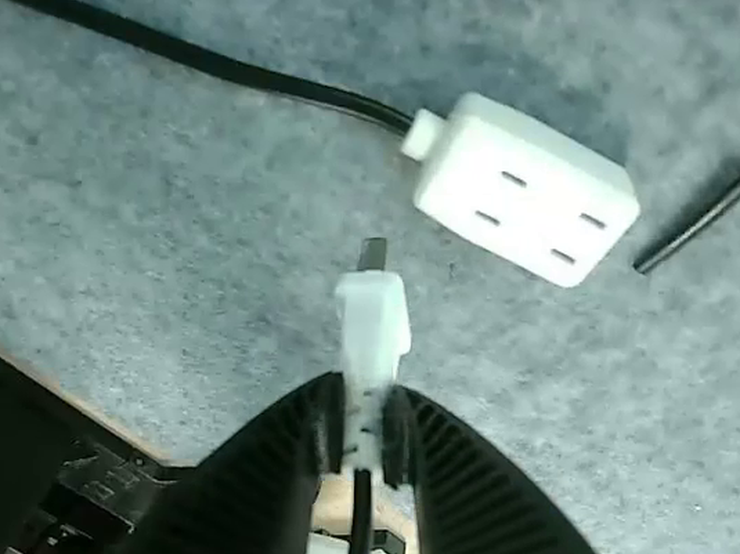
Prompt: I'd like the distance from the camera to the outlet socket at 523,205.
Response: 5.7in

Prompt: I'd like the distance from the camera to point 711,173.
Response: 6.0in

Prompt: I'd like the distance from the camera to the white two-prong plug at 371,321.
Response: 5.2in

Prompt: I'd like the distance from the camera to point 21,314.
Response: 8.3in

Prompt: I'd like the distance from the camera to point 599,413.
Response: 8.1in

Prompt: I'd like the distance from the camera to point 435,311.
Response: 7.4in

